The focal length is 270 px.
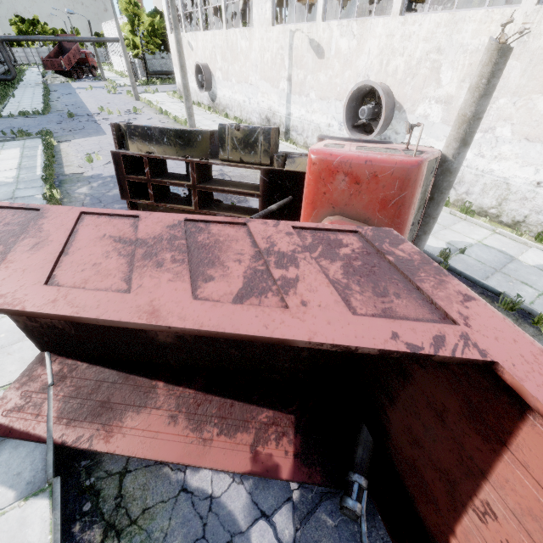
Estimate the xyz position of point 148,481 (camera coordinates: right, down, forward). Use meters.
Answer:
(-1.67, 2.84, 3.67)

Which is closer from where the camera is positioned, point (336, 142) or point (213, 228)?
point (213, 228)

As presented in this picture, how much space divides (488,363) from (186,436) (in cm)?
395

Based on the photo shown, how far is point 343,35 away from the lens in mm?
11477

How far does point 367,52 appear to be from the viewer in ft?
35.6

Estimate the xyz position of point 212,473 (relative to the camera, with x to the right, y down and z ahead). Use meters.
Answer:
(-0.81, 2.79, 3.74)

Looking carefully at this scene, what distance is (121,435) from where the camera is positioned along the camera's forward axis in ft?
13.1

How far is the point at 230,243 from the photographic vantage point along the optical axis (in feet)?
8.32

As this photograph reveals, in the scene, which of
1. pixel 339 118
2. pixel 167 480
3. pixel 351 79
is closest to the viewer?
pixel 167 480

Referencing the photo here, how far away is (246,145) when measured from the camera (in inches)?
265

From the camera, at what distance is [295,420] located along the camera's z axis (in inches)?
164

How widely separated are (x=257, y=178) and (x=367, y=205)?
337 inches

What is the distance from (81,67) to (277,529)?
66.6 m

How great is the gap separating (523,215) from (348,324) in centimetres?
1022

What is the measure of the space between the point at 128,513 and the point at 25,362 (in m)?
3.43

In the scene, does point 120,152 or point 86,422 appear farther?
point 120,152

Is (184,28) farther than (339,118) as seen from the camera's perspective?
Yes

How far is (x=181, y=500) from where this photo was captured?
11.5 ft

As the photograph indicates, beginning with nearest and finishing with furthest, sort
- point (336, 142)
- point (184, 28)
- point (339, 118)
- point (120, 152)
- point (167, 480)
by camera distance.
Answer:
point (167, 480)
point (336, 142)
point (120, 152)
point (339, 118)
point (184, 28)

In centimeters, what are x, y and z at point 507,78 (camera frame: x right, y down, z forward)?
(674, -550, 774)

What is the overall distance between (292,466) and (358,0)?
1528 centimetres

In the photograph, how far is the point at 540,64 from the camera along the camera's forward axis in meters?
7.14

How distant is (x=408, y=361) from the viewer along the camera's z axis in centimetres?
278
